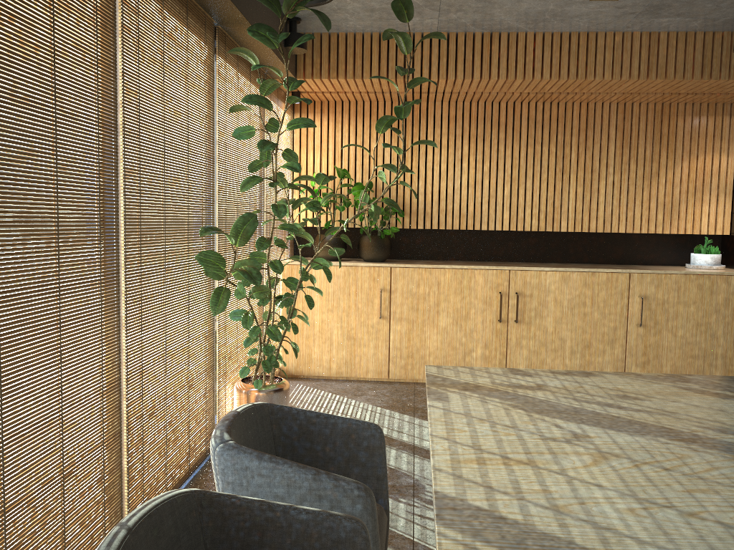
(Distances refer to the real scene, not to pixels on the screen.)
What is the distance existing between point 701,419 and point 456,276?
4.12 metres

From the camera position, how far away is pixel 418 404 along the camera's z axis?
6.00 metres

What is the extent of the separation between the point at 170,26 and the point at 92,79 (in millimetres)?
1021

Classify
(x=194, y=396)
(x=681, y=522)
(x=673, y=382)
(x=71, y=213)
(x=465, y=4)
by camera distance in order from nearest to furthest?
1. (x=681, y=522)
2. (x=71, y=213)
3. (x=673, y=382)
4. (x=194, y=396)
5. (x=465, y=4)

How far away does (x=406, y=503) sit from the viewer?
3.87 meters

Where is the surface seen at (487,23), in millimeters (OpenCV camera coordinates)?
(1071, -2247, 5669)

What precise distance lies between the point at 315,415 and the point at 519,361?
4.35 meters

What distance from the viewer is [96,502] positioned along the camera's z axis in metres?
2.91

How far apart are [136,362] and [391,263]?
3830 millimetres

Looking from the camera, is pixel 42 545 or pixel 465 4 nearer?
pixel 42 545

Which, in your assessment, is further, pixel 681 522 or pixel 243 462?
pixel 243 462

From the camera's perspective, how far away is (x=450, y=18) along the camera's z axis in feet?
18.3

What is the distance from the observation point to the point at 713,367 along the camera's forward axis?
21.5 feet

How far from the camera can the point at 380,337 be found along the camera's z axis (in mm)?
6778

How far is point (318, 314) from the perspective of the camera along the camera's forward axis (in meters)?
6.81

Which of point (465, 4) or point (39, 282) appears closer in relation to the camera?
point (39, 282)

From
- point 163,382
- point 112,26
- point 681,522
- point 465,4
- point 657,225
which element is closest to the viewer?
point 681,522

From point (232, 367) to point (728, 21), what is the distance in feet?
16.8

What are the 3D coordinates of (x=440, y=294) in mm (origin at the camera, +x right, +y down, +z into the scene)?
(773, 207, 6690)

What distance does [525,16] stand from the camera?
17.9 ft

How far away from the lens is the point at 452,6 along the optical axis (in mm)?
5236

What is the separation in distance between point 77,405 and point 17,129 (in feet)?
3.84

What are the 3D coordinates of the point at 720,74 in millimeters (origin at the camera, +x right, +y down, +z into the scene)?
(3239, -1841, 5820)
